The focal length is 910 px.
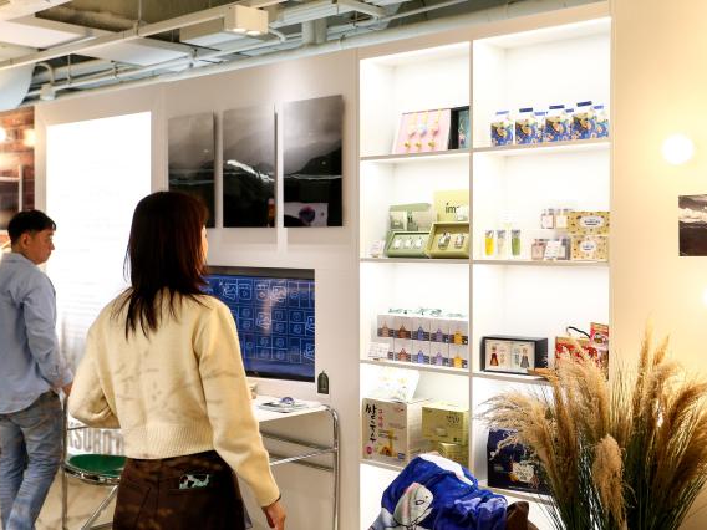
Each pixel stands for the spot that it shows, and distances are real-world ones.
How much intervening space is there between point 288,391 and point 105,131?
88.2 inches

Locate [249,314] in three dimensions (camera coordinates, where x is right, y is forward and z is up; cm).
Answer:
(-56, 489, -26)

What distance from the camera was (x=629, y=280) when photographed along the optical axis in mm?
3346

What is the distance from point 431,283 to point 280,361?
0.94 metres

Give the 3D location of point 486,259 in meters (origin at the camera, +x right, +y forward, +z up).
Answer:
(0.56, 3.83, 0.02)

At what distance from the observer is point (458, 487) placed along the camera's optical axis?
117 inches

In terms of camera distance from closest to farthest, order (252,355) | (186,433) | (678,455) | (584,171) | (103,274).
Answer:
(186,433), (678,455), (584,171), (252,355), (103,274)

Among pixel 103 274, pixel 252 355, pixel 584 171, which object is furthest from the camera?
pixel 103 274

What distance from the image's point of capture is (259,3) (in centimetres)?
445

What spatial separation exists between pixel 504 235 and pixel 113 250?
289 cm

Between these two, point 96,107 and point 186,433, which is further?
point 96,107

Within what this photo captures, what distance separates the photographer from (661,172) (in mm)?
3267

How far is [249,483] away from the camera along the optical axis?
2.40 metres

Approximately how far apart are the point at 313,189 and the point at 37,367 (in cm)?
155

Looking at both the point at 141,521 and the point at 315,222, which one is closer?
the point at 141,521

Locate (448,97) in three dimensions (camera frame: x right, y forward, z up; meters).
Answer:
(0.45, 4.27, 0.79)

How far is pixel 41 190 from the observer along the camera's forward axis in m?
6.12

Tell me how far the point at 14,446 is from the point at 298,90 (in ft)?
7.29

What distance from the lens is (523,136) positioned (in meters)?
3.72

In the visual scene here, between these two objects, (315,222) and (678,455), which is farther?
(315,222)

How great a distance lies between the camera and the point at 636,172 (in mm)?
3334

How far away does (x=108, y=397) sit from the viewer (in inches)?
102

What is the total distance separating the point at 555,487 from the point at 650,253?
92 centimetres
